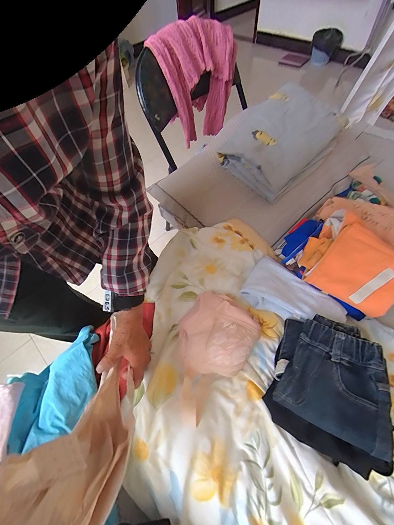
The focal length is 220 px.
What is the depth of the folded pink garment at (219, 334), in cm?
45.1
